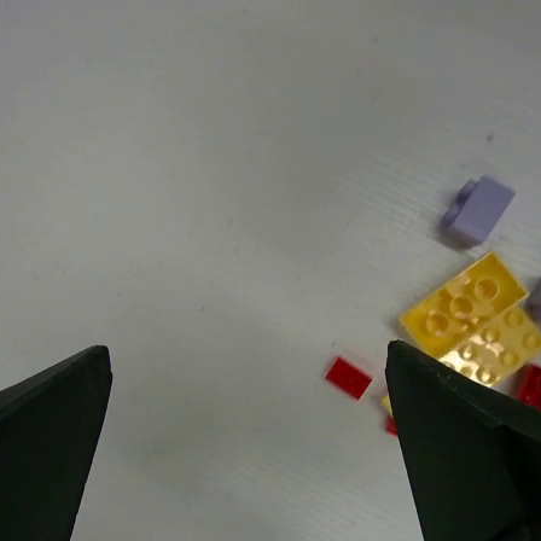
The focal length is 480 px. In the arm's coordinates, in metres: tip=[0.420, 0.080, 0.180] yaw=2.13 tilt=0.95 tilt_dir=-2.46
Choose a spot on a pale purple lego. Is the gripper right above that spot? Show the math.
Pale purple lego: at (483, 199)
Going straight down, the gripper lands at: (299, 339)
Error right in the picture: about 0.102 m
Error up in the picture: about 0.074 m
Picture right, in the arm's axes = (cos(yaw), sin(yaw)) = (cos(2.13), sin(2.13)) = (-0.531, 0.848)
Picture up, in the arm's axes = (-sin(yaw), cos(yaw)) = (-0.848, -0.531)
Move = error right * picture right + error up * picture up = 0.102 * (-0.531, 0.848) + 0.074 * (-0.848, -0.531) = (-0.117, 0.047) m
New position = tip + move = (0.420, 0.080) + (-0.117, 0.047) = (0.303, 0.127) m
Distance to move = sqrt((-0.117)^2 + 0.047^2) = 0.126 m
Lined up (within 0.02 m)? 0.126 >= 0.02, so no
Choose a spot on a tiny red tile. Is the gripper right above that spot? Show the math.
Tiny red tile: at (343, 374)
Going straight down, the gripper lands at: (299, 339)
Error right in the picture: about 0.027 m
Error up in the picture: about -0.021 m
Picture right, in the arm's axes = (cos(yaw), sin(yaw)) = (cos(2.13), sin(2.13)) = (-0.531, 0.848)
Picture up, in the arm's axes = (-sin(yaw), cos(yaw)) = (-0.848, -0.531)
Move = error right * picture right + error up * picture up = 0.027 * (-0.531, 0.848) + (-0.021) * (-0.848, -0.531) = (0.003, 0.034) m
New position = tip + move = (0.420, 0.080) + (0.003, 0.034) = (0.423, 0.114) m
Distance to move = sqrt(0.003^2 + 0.034^2) = 0.034 m
Lined up (within 0.02 m)? 0.034 >= 0.02, so no
